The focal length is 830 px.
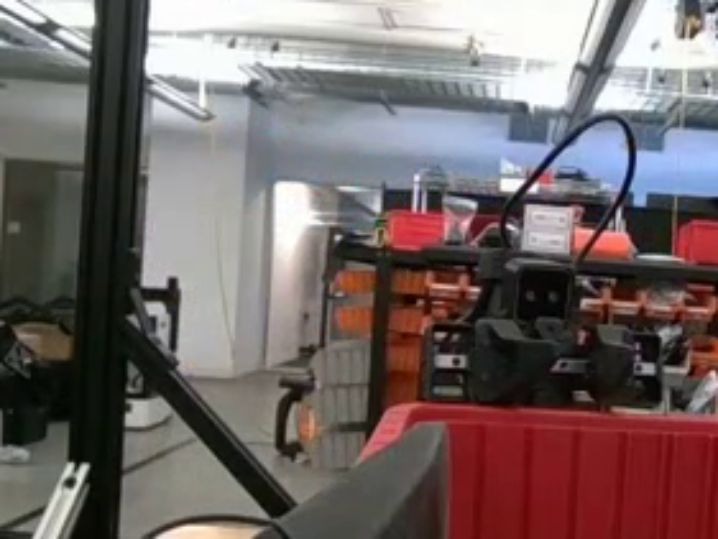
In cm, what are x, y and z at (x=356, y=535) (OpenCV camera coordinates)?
(0.0, 2.3, 7.2)

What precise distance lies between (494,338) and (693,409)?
1824 mm

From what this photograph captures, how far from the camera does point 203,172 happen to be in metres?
5.700

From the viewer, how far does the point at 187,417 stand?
2.511ft

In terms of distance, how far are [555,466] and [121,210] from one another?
0.444 m

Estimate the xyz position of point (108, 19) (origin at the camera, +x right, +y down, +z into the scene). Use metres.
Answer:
(-0.204, -0.209, 0.765)

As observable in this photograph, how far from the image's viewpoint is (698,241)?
225.5 cm

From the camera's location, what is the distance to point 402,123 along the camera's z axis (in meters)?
5.372

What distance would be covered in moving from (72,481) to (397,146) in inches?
186.03

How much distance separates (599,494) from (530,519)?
49 millimetres

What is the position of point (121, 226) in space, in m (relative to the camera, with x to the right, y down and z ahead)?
(-0.198, -0.036, 0.771)

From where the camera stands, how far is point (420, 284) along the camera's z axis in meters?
2.624

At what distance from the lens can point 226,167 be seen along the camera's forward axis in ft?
18.632

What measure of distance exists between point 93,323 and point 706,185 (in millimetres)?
4616

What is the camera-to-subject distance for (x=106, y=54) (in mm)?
766

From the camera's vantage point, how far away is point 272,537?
7.4 centimetres

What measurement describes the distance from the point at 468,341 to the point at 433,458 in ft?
1.639

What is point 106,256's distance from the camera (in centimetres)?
76.8
